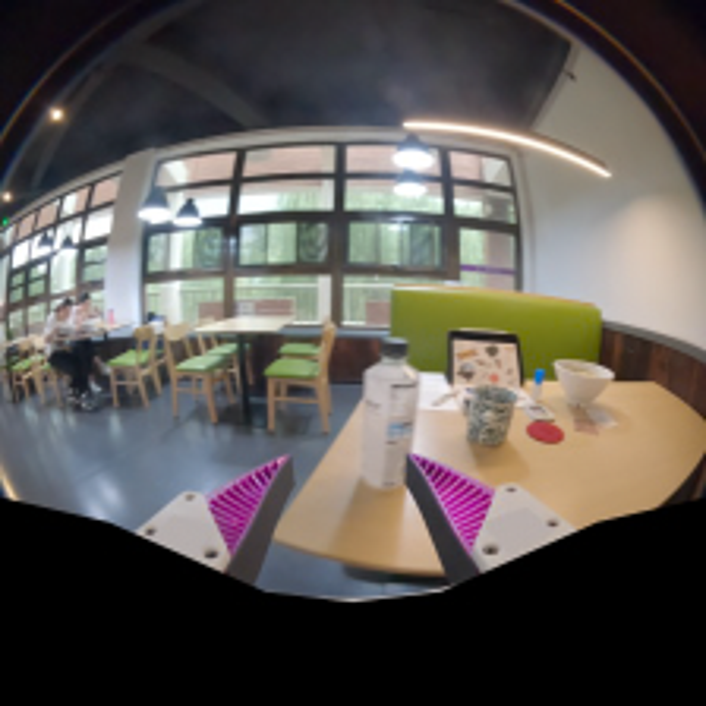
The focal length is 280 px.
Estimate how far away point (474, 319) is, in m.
1.31
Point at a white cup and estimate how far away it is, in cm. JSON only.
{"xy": [581, 389], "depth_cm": 50.0}
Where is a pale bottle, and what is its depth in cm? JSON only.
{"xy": [389, 420], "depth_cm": 32.4}
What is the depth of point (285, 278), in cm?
313.8
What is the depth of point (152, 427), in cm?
168.7
